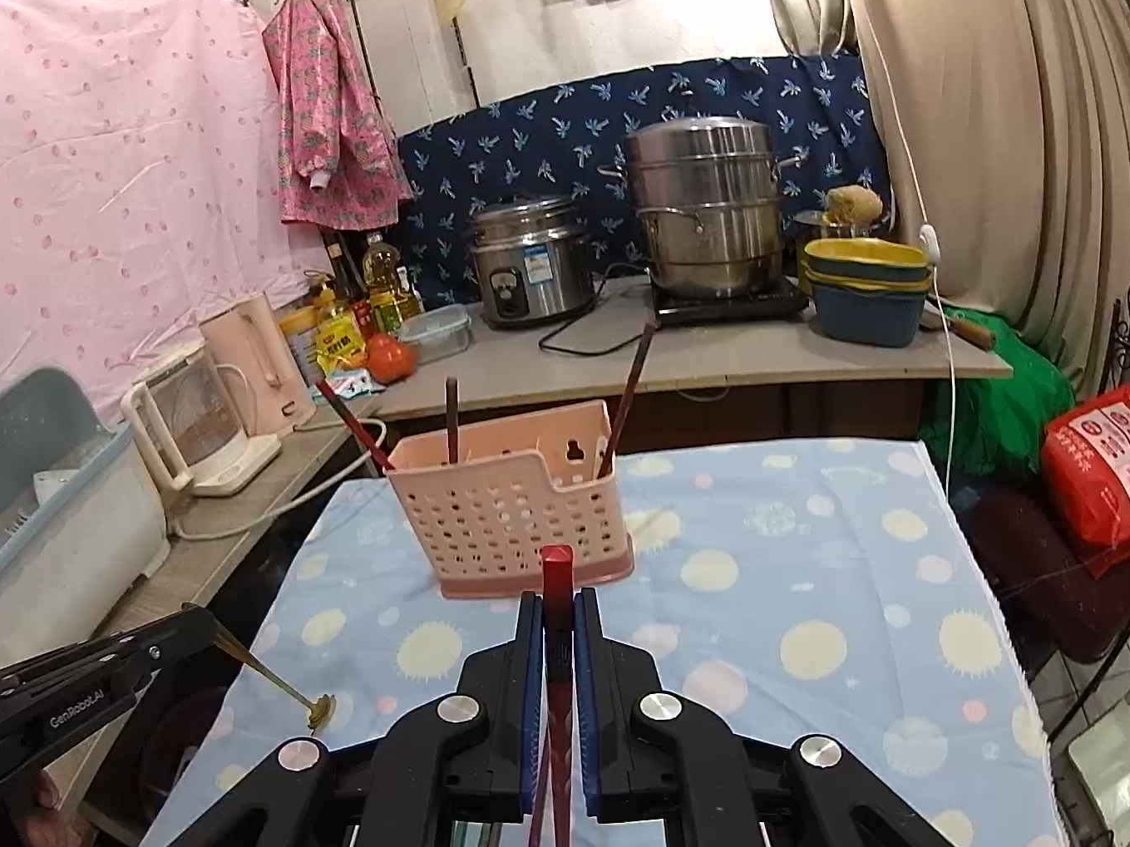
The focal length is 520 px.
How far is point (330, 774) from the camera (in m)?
0.064
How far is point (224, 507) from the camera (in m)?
0.623
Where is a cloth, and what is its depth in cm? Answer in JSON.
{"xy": [803, 588], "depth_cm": 39.0}
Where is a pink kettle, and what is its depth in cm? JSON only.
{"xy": [244, 341], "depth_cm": 68.7}
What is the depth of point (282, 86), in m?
0.840
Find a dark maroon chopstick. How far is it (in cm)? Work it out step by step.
Location: (614, 442)
Endpoints: (601, 478), (653, 319)
Span in pixels = √((653 - 601)² + (478 - 319)²) = 167 px
Real span ≈ 13.6 cm
Depth = focal length × real span / span in pixels = 520 × 13.6 / 167 = 42.3 cm
